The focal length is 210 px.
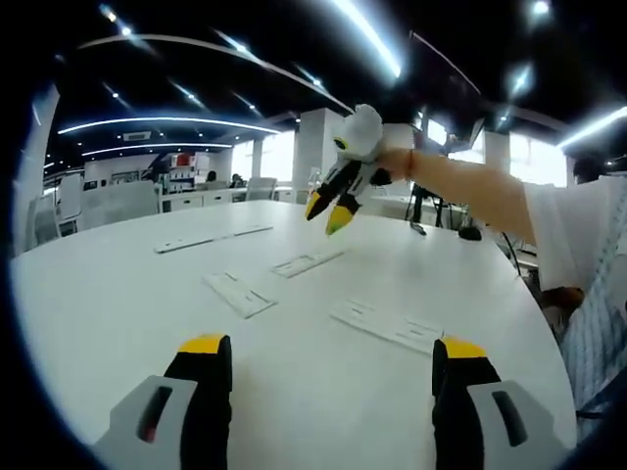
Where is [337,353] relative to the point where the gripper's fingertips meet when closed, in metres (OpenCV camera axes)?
(0.010, 0.034, 0.015)

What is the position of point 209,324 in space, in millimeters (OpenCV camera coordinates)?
(-105, 74, 152)

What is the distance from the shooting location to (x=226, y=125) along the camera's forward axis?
4590mm

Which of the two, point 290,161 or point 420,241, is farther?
point 290,161

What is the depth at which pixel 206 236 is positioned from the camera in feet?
1.320

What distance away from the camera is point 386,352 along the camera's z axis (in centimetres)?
14.1

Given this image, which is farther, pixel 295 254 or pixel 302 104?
pixel 302 104

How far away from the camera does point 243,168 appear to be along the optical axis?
18.340 ft

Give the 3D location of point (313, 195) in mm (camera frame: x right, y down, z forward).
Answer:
(-23, -80, 352)

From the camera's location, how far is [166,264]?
249 millimetres

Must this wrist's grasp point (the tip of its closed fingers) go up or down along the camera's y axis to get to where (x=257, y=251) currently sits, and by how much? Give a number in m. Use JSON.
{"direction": "up", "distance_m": 0.034}

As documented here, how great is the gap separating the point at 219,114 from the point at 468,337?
5498 millimetres

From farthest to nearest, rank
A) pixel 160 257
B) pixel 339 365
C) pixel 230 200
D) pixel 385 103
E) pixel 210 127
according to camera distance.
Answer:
pixel 210 127 → pixel 385 103 → pixel 230 200 → pixel 160 257 → pixel 339 365

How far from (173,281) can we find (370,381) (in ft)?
0.820

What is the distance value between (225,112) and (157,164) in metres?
2.248

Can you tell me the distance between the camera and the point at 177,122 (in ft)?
11.714

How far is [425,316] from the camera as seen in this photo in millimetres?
185

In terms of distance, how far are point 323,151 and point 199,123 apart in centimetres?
357.1

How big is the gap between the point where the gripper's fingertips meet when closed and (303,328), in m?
0.052

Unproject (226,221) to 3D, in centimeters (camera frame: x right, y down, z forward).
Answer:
(-29.8, -5.9, 56.2)

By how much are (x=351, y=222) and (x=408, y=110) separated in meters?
4.278

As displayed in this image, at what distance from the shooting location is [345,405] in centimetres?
9.4

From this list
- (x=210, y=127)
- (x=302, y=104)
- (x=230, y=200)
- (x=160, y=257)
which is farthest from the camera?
(x=210, y=127)

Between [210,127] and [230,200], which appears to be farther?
[210,127]

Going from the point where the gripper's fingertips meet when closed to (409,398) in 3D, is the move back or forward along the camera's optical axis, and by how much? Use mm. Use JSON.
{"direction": "back", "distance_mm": 28}

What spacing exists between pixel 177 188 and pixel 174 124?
2.131 m

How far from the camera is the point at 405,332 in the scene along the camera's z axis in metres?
0.164
